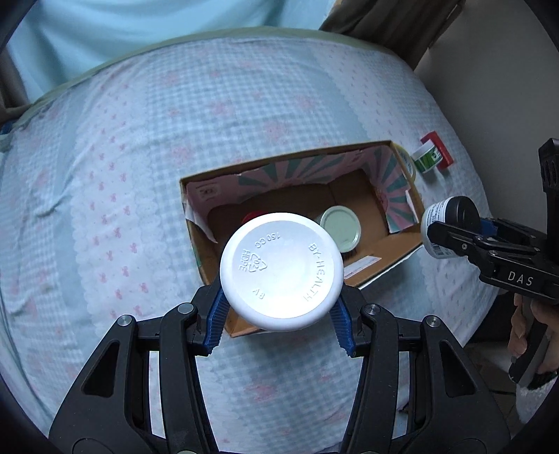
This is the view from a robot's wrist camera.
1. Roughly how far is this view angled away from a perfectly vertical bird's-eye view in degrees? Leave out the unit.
17
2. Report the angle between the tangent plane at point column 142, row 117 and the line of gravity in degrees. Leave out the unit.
90
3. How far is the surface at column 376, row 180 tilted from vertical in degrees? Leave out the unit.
1
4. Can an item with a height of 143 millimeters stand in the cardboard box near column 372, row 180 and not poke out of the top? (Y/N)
N
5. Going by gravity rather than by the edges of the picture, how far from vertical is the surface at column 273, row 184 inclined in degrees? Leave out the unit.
4
